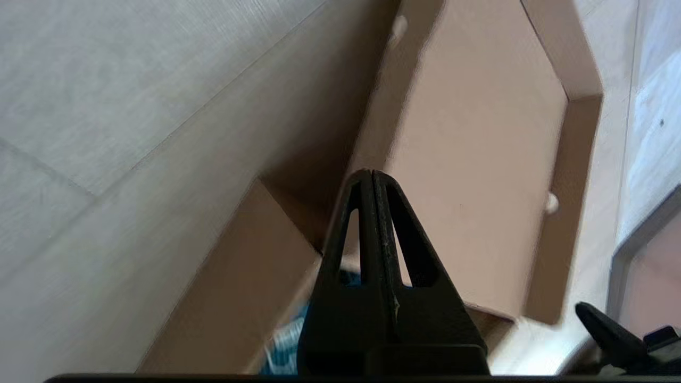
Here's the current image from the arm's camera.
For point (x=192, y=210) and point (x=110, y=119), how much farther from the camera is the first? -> Roughly 5cm
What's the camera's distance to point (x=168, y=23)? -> Roughly 24cm
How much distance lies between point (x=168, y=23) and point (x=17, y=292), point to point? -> Roughly 24cm
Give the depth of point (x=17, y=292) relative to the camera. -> Roughly 26cm
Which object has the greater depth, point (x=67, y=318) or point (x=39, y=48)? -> Point (x=67, y=318)
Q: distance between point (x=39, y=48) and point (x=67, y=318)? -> Roughly 22cm
